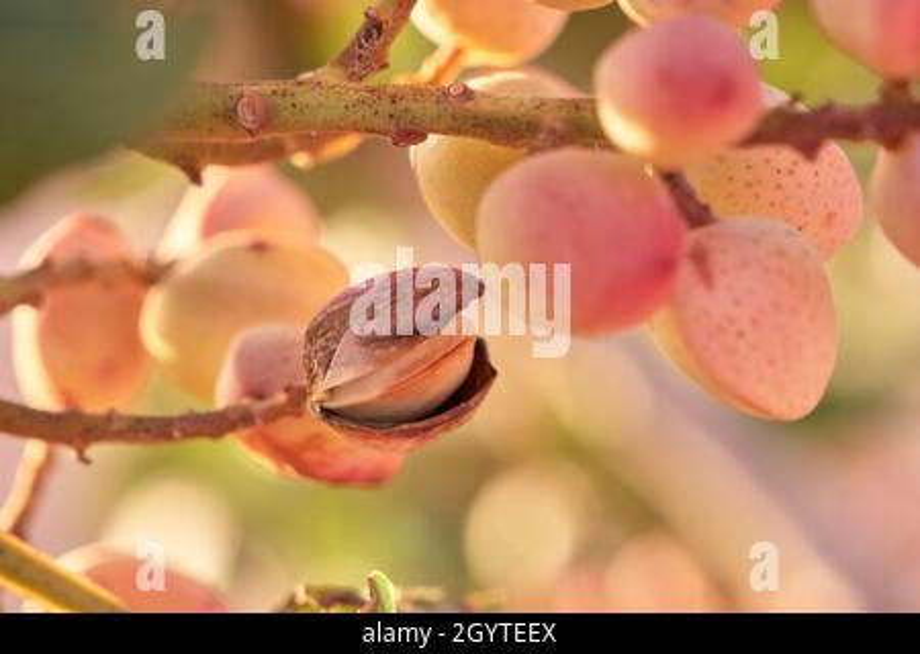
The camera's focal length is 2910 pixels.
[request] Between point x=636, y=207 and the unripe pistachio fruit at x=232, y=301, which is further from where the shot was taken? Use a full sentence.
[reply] Of the two, the unripe pistachio fruit at x=232, y=301 and point x=636, y=207, the farther is the unripe pistachio fruit at x=232, y=301.
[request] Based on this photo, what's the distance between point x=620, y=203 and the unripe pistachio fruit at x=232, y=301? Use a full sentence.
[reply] The Euclidean distance from point x=620, y=203 to the unripe pistachio fruit at x=232, y=301 measures 110 millimeters.
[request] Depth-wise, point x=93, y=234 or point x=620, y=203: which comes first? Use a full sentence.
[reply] Comparing point x=93, y=234 and point x=620, y=203, the smaller distance from the camera belongs to point x=620, y=203.
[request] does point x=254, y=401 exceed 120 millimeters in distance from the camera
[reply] yes
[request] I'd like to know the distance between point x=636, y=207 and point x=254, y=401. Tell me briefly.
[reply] Point x=636, y=207 and point x=254, y=401 sit about 80 millimeters from each other.
